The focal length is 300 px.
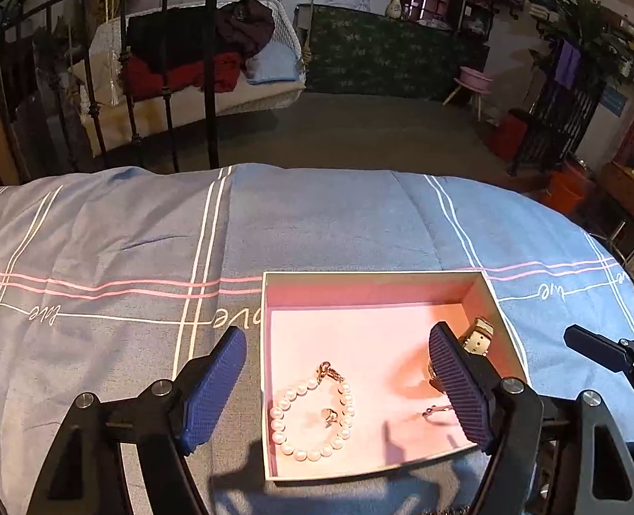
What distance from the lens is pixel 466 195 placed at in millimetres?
407

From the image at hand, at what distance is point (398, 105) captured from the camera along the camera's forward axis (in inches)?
85.35

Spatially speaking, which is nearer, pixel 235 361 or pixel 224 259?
pixel 235 361

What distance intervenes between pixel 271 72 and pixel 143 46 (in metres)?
0.672

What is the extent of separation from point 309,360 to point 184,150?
1.447 metres

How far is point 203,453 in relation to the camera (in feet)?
0.574

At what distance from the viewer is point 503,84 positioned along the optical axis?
2.148 metres

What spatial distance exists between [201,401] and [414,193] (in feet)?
1.282

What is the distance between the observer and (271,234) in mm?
324

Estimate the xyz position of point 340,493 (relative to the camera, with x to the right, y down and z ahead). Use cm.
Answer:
(1.3, 16.4, 15.9)

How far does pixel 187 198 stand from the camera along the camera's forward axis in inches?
13.81

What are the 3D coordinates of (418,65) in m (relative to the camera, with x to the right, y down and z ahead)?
(0.869, -1.686, 2.118)

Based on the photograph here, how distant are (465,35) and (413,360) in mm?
3197

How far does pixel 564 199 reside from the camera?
56.37 inches

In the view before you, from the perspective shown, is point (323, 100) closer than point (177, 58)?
No

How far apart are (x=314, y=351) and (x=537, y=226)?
40.1 cm

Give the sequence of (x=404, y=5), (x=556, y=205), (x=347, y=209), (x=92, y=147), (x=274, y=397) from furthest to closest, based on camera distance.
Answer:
(x=404, y=5) → (x=556, y=205) → (x=92, y=147) → (x=347, y=209) → (x=274, y=397)

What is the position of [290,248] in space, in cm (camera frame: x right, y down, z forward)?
(-2.8, -0.9, 31.4)

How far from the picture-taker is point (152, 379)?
210 millimetres

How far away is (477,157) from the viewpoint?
1.703 metres

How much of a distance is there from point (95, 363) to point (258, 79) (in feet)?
4.297

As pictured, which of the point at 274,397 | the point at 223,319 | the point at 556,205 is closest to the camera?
the point at 274,397
